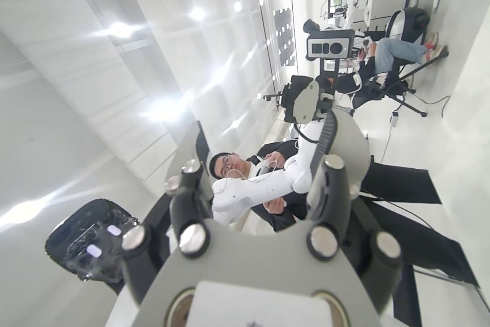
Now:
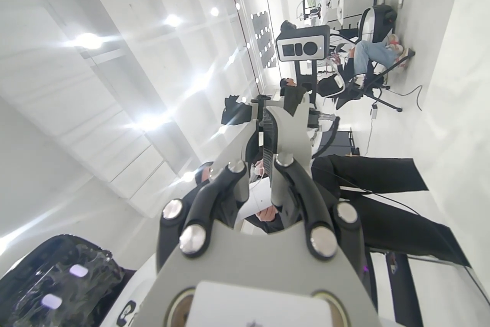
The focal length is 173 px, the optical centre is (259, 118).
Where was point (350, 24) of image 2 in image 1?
[377, 26]
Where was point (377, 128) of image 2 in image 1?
[396, 136]
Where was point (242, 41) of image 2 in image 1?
[263, 37]
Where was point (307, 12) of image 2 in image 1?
[332, 10]
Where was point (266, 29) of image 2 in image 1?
[288, 26]
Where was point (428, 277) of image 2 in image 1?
[434, 295]
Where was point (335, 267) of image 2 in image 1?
on the gripper
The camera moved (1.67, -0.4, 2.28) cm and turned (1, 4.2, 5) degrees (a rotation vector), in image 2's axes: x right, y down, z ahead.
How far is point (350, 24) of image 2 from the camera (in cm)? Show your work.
Same point in image 1: (377, 26)
Lens distortion: small
With the camera's turn undone = (377, 26) rotated by (-1, -4.2, -5) degrees = (351, 25)
Shift in x = 351 − 350 = 1 px, too small to triangulate
Estimated depth ≈ 290.3 cm
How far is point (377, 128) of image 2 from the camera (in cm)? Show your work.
Same point in image 1: (396, 136)
Lens distortion: small
With the camera's turn undone = (396, 136) rotated by (-1, -4.2, -5) degrees = (378, 127)
Shift in x = 378 − 377 = 1 px, too small to triangulate
Estimated depth ≈ 289.4 cm
